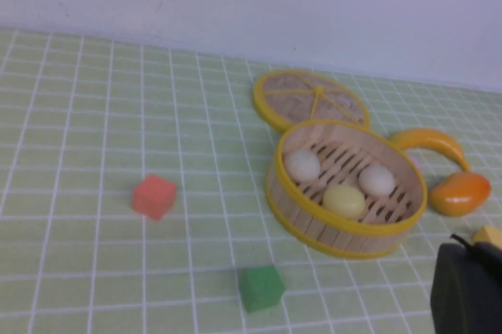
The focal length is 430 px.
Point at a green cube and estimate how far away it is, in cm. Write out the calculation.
Location: (262, 286)
Edge pixels: (240, 293), (282, 281)
Span in pixels = √((282 − 240)² + (293 − 281)²) = 44 px
Physical span ≈ 4.6 cm
Depth = focal length × physical span ÷ span in pixels = 430 × 4.6 ÷ 44 = 45.0 cm
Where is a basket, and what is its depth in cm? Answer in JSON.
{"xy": [349, 148], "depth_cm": 68.0}
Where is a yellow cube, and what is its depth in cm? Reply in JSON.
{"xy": [489, 235], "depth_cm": 62.4}
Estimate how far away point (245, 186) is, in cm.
59.0
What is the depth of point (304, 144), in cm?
65.0
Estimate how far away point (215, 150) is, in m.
0.62
